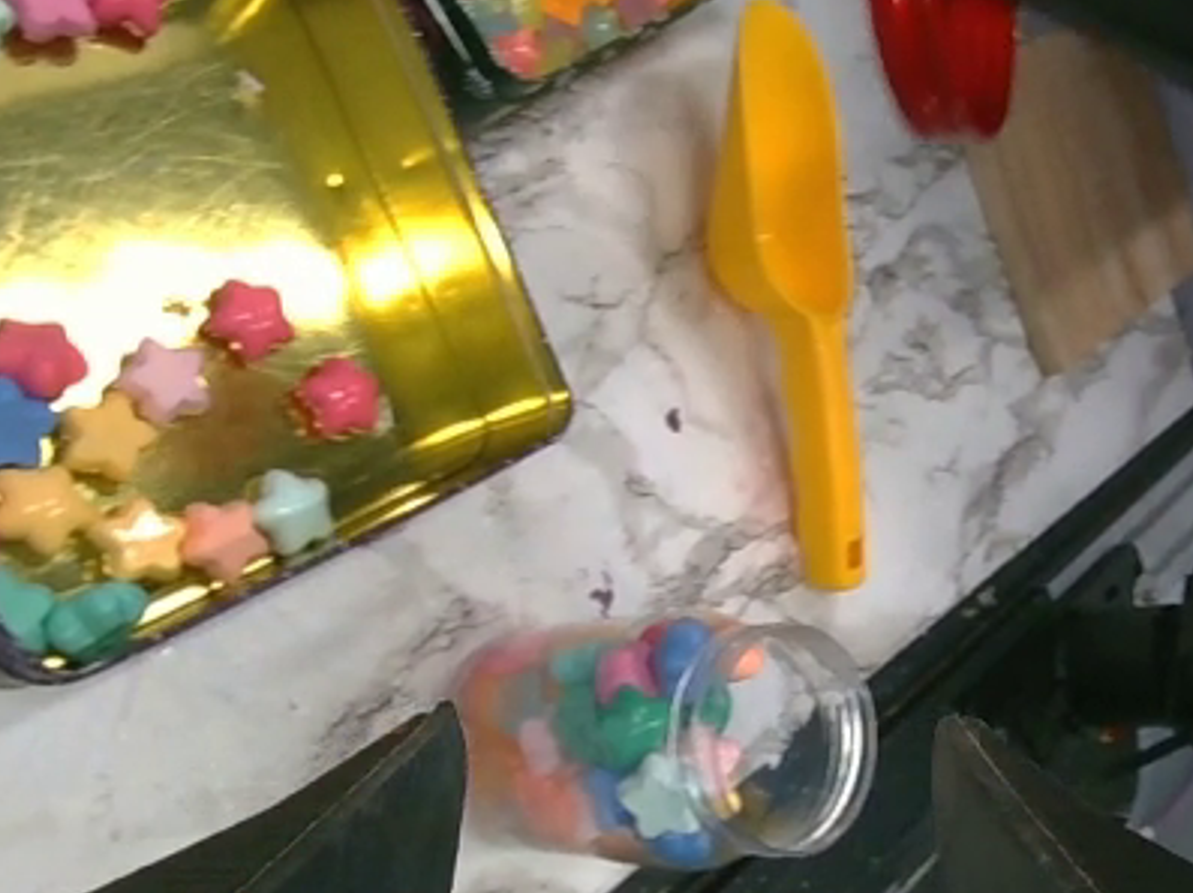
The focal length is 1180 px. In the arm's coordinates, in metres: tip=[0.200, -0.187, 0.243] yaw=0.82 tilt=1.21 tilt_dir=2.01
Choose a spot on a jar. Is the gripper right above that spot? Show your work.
Jar: at (674, 741)
Where the gripper would land: (123, 773)
Gap right in the picture ≈ 0.109 m
Gap up in the picture ≈ 0.008 m
Picture right, in the arm's axes = (cos(yaw), sin(yaw)) = (cos(0.82), sin(0.82)) = (0.682, 0.731)
Picture up, in the arm's axes = (-sin(yaw), cos(yaw)) = (-0.731, 0.682)
Move = gap right × picture right + gap up × picture up = 0.109 × (0.682, 0.731) + 0.008 × (-0.731, 0.682) = (0.068, 0.085) m
New position = tip + move = (0.200, -0.187) + (0.068, 0.085) = (0.268, -0.102) m
Distance to move = √(0.068² + 0.085²) = 0.109 m
Lined up (within 0.02 m)? 0.109 ≥ 0.02, so no
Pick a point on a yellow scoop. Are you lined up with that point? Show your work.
Yellow scoop: at (782, 260)
Where the gripper would land: (123, 773)
Gap right in the picture ≈ 0.206 m
Gap up in the picture ≈ 0.197 m
Picture right, in the arm's axes = (cos(yaw), sin(yaw)) = (cos(0.82), sin(0.82)) = (0.682, 0.731)
Picture up, in the arm's axes = (-sin(yaw), cos(yaw)) = (-0.731, 0.682)
Move = gap right × picture right + gap up × picture up = 0.206 × (0.682, 0.731) + 0.197 × (-0.731, 0.682) = (-0.004, 0.285) m
New position = tip + move = (0.200, -0.187) + (-0.004, 0.285) = (0.196, 0.098) m
Distance to move = √((-0.004)² + 0.285²) = 0.285 m
Lined up (within 0.02 m)? 0.285 ≥ 0.02, so no
